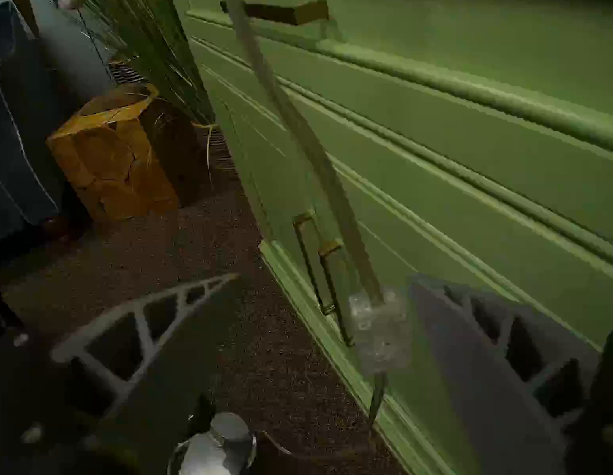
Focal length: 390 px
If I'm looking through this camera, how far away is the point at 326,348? 75.3 cm
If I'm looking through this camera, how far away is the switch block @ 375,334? 17.0 cm
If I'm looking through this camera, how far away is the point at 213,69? 54.2 cm
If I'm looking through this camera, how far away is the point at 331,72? 22.3 cm
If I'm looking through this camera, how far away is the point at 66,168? 123.2 cm
